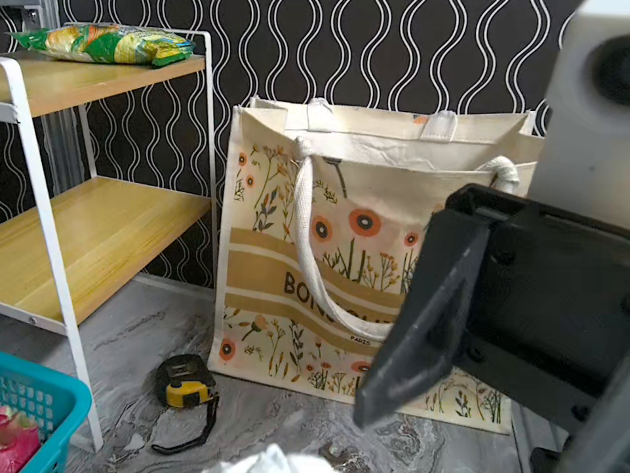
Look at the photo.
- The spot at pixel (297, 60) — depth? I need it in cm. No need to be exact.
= 59
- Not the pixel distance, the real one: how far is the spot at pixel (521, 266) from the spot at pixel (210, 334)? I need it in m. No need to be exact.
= 0.51
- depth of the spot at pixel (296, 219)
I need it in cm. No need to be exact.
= 38
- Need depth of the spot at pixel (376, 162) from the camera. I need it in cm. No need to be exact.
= 60
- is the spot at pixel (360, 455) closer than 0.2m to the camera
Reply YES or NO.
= NO
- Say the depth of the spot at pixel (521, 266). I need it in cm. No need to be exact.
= 17
